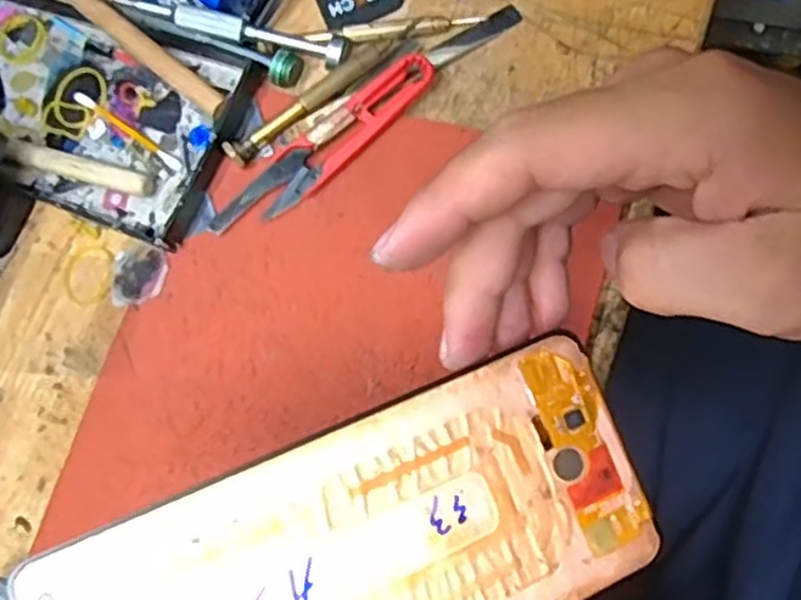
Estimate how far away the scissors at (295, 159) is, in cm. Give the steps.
Opposite edges: (219, 233), (424, 55)
Physical size across the line of sight: about 12.3 cm
Size in the image = sqrt((424 - 219)^2 + (233 - 55)^2) = 271 px
Focal length: about 810 px
Distance from the camera = focal length * physical size / size in the image = 810 * 12.3 / 271 = 36.8 cm
